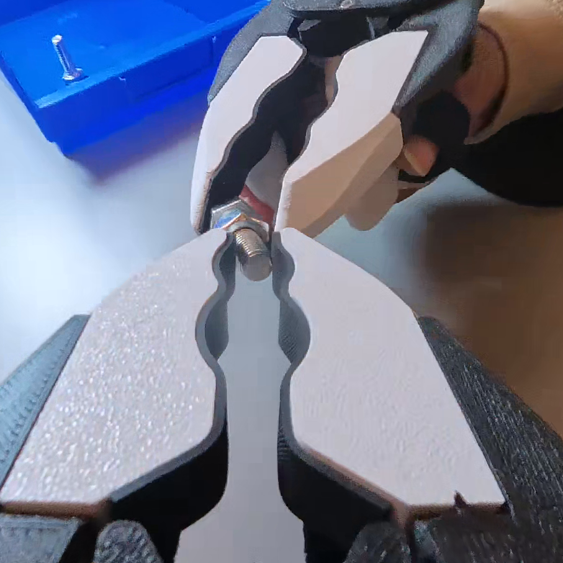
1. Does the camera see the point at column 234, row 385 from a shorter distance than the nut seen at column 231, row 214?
no
